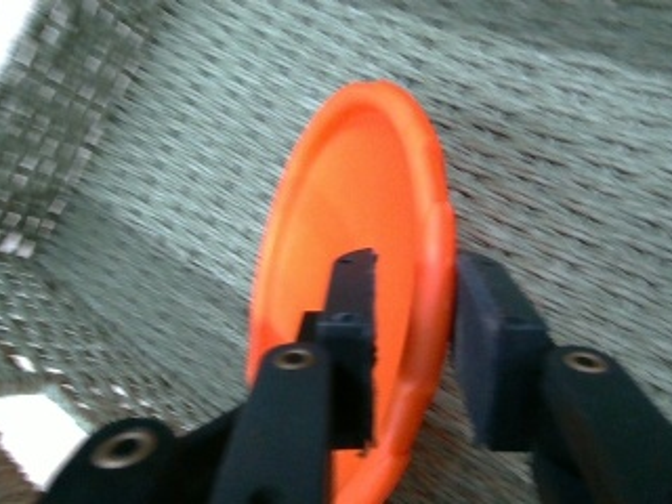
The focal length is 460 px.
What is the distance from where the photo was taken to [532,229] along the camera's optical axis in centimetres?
18.3

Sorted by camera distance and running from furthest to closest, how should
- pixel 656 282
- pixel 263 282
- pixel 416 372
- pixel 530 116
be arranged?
pixel 263 282 > pixel 530 116 > pixel 656 282 > pixel 416 372

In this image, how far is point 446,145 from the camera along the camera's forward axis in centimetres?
20.5

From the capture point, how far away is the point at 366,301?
83mm

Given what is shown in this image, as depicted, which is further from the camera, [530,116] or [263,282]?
[263,282]

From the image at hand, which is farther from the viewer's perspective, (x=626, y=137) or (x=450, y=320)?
(x=626, y=137)

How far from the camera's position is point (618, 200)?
6.70 inches

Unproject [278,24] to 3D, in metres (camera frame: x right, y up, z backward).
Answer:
(-0.032, 0.130, -0.262)

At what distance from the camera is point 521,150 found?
19.0 centimetres

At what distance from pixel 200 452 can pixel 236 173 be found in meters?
0.208

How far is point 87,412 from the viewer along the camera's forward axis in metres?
0.186

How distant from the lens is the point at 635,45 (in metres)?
0.176

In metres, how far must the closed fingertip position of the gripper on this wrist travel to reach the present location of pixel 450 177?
0.105

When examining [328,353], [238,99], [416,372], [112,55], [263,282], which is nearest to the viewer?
[328,353]

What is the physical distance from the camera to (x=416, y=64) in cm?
22.0

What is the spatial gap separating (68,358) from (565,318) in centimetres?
21.9

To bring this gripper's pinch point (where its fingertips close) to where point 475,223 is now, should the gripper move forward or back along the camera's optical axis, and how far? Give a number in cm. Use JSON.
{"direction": "forward", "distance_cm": 8.2}

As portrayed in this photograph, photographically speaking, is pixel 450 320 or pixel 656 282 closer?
pixel 450 320

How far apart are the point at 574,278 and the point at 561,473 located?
0.420 ft

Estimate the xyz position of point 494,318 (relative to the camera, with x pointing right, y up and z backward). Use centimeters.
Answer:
(2.6, -1.1, -7.4)

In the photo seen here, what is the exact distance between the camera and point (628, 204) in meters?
0.168

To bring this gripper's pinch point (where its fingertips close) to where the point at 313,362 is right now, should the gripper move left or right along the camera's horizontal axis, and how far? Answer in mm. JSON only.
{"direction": "left", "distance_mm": 20}

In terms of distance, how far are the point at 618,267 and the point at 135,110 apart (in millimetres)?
288

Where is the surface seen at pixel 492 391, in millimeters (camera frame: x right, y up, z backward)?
(26, -23, -73)

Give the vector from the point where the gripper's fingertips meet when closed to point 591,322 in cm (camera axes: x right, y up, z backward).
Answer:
(8.1, -2.0, -5.6)

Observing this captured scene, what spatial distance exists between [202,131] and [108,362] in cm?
13.6

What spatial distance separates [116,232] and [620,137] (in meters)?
0.274
